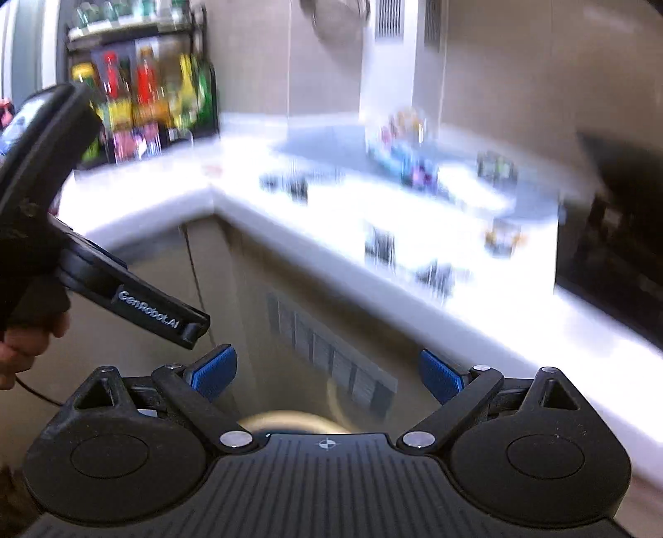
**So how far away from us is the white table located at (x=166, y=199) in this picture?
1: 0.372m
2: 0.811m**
1

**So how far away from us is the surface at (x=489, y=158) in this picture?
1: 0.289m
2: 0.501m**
2

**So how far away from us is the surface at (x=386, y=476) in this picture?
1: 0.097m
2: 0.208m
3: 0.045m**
3

